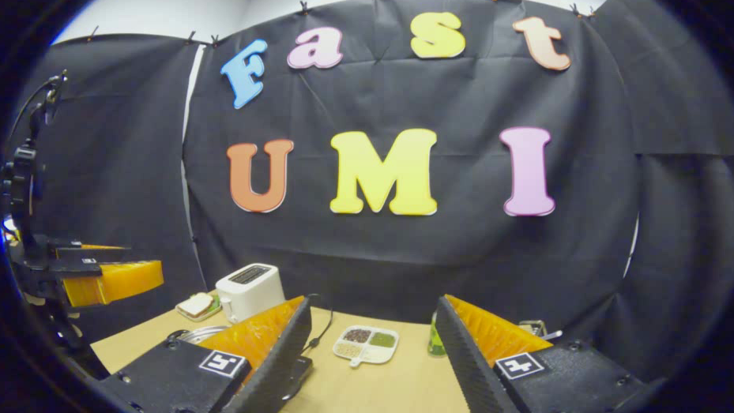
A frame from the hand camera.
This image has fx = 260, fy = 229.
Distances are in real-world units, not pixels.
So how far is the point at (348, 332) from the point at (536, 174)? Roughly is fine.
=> About 31 in, straight-line.
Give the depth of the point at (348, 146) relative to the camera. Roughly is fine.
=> It's roughly 33 in from the lens.
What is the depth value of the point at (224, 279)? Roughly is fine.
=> The depth is 26 in.
